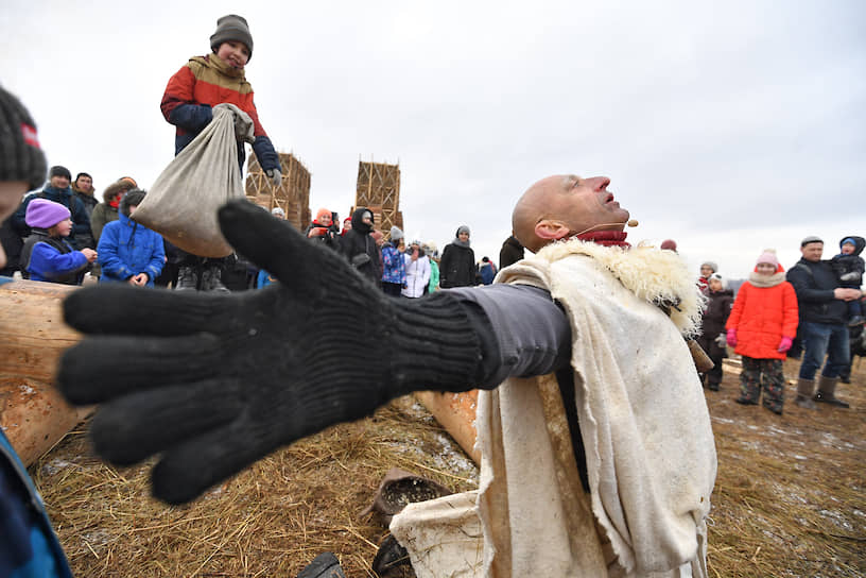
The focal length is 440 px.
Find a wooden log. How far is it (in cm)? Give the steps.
Position in the image: (455, 417)
Edges: (435, 391), (480, 464)
Apparent size = √((480 - 435)² + (464 - 391)²) = 86 px
Real size ≈ 36.5 cm
Depth = focal length × real size / apparent size = 440 × 36.5 / 86 = 186.7 cm
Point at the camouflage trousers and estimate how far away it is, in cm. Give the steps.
Position in the image: (763, 379)
Edges: (745, 356), (780, 410)
Apparent size = √((780 - 745)² + (410 - 356)²) = 64 px
Real size ≈ 43.3 cm
Depth = focal length × real size / apparent size = 440 × 43.3 / 64 = 297.7 cm
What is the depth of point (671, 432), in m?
0.823
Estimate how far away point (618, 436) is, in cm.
75.0
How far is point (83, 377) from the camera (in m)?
0.503
